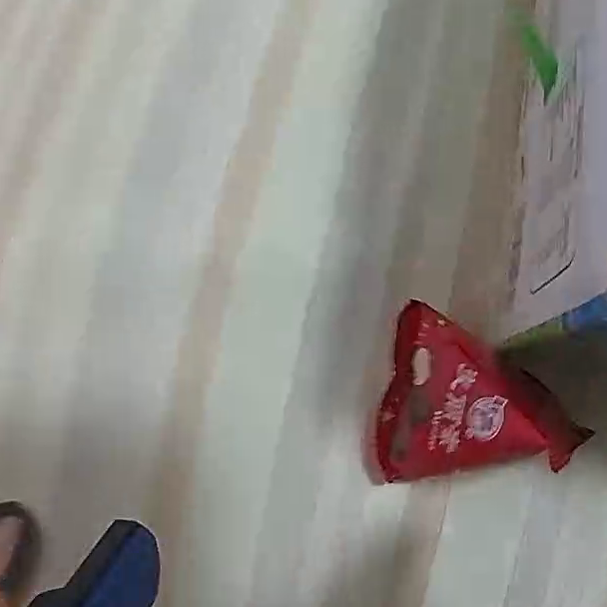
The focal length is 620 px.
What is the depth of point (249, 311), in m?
0.205
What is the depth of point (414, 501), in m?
0.200
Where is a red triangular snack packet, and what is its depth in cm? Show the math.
Position in the image: (459, 404)
Edge pixels: (419, 480), (503, 361)
Size in the image = sqrt((503 - 419)^2 + (480 - 361)^2) = 146 px
Actual size: about 4.7 cm
Distance = focal length * actual size / size in the image = 620 * 4.7 / 146 = 20.0 cm
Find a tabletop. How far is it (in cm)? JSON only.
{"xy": [80, 125], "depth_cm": 21.0}
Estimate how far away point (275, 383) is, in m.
0.203
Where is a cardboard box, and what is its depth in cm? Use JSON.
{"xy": [589, 95], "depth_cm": 11.1}
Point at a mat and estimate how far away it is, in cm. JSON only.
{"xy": [80, 175], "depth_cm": 20.8}
